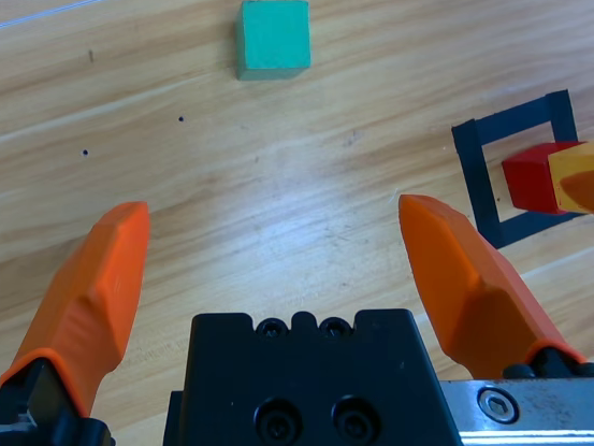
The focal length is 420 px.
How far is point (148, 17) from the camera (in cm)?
27.7
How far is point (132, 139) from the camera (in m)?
0.28
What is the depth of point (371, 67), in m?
0.30
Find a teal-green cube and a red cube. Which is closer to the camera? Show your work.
Teal-green cube: at (273, 27), depth ~ 24.9 cm
Red cube: at (525, 169), depth ~ 30.6 cm
Comparison: 24.9 < 30.6
Closer: teal-green cube
